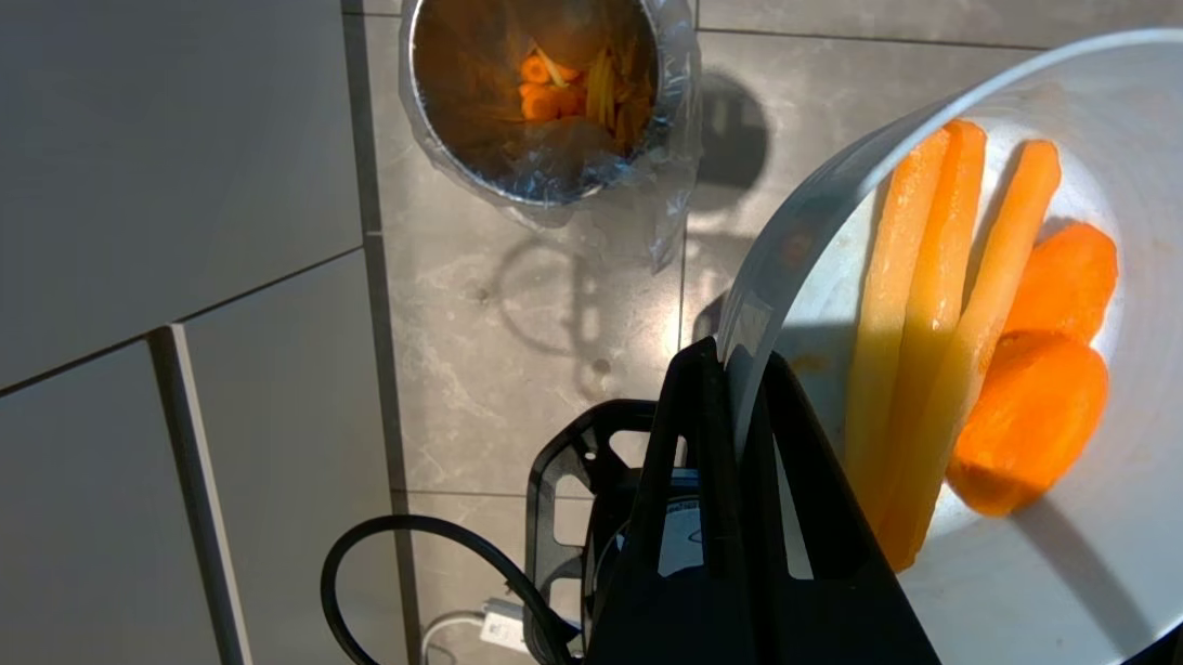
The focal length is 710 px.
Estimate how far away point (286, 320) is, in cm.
61.1
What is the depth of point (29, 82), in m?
0.345
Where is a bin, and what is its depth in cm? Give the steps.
Location: (541, 164)
Edges: (414, 135), (700, 135)
Size in the image = 700 − 414 = 286 px
Real size ≈ 22.4 cm
Depth = focal length × real size ÷ size in the image = 710 × 22.4 ÷ 286 = 55.6 cm
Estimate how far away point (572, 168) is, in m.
0.562
